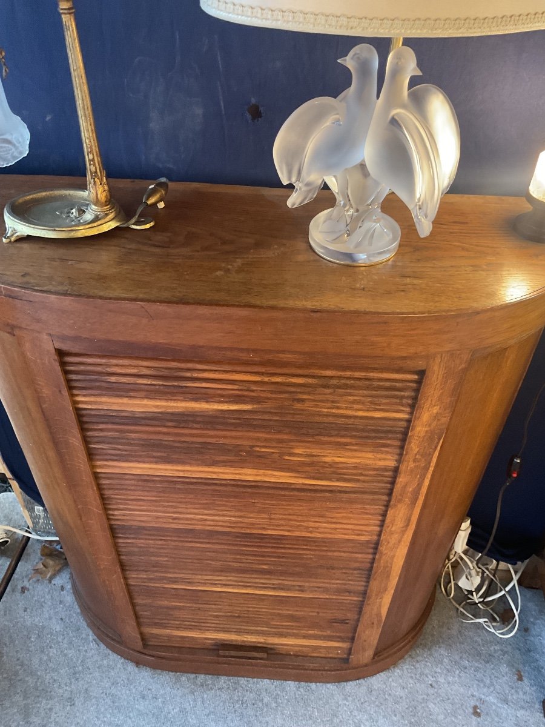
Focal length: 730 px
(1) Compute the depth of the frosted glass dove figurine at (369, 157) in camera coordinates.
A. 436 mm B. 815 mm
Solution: B. 815 mm
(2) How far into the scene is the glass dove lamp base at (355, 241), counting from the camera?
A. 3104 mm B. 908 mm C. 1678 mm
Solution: B. 908 mm
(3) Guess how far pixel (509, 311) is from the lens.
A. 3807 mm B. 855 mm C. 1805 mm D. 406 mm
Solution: B. 855 mm
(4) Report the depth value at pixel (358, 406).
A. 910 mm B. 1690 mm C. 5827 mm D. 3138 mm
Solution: A. 910 mm
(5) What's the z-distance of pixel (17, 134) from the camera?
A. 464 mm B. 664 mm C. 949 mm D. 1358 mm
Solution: C. 949 mm
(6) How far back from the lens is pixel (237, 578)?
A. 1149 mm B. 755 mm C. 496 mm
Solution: A. 1149 mm
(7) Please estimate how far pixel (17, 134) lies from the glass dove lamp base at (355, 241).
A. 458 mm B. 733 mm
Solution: A. 458 mm
